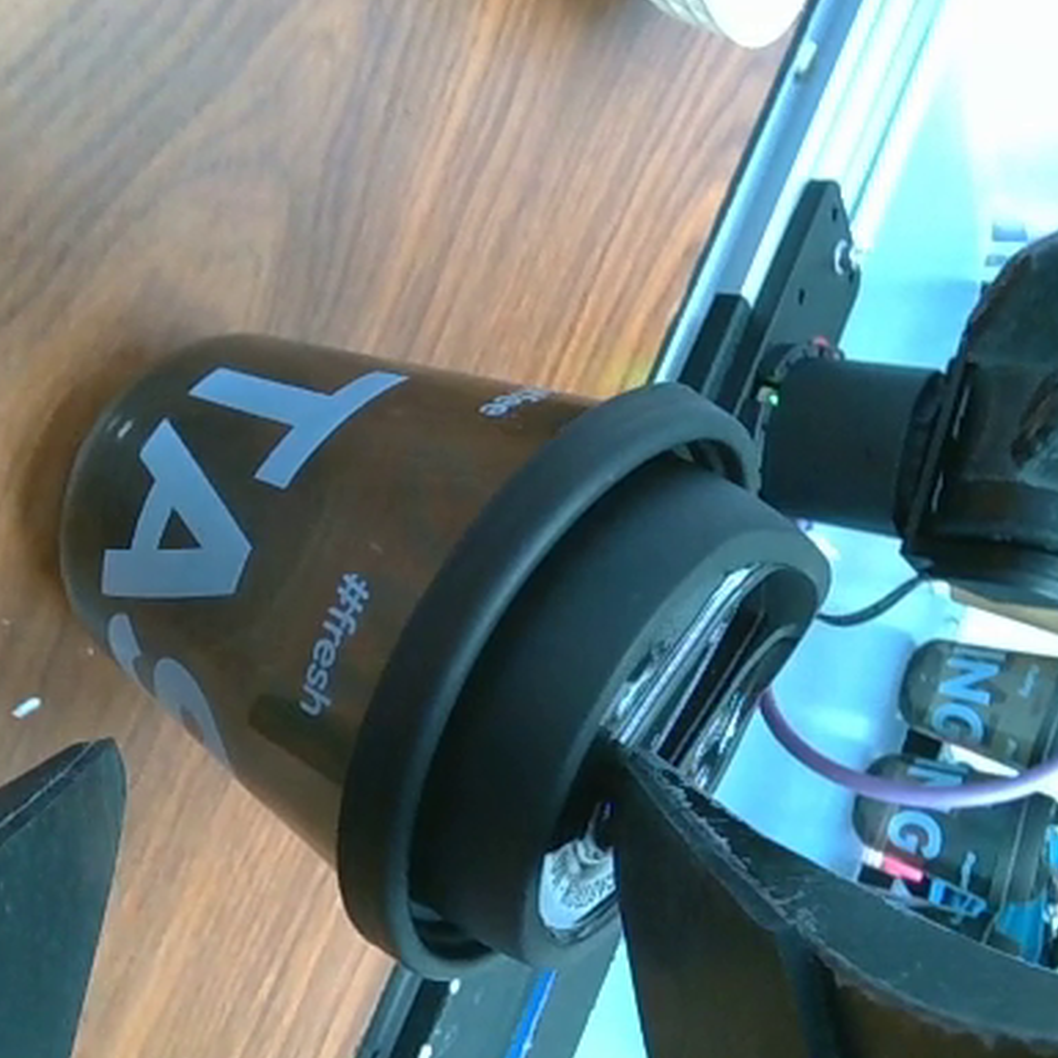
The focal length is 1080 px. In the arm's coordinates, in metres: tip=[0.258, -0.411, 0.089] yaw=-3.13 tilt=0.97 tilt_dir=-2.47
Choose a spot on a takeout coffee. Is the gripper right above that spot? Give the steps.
Takeout coffee: at (265, 572)
Going straight down, the gripper lands at: (359, 757)
Offset right in the image ≈ -0.005 m
Offset up in the image ≈ 0.025 m
Image right, in the arm's axes = (cos(yaw), sin(yaw)) = (cos(-3.13), sin(-3.13)) = (-1.000, -0.012)
Image up, in the arm's axes = (-sin(yaw), cos(yaw)) = (0.012, -1.000)
Move = offset right × image right + offset up × image up = -0.005 × (-1.000, -0.012) + 0.025 × (0.012, -1.000) = (0.005, -0.025) m
Target = tip + move = (0.258, -0.411) + (0.005, -0.025) = (0.263, -0.436) m
Length of the move = √(0.005² + (-0.025)²) = 0.025 m
Lined up (within 0.02 m)? 0.025 ≥ 0.02, so no
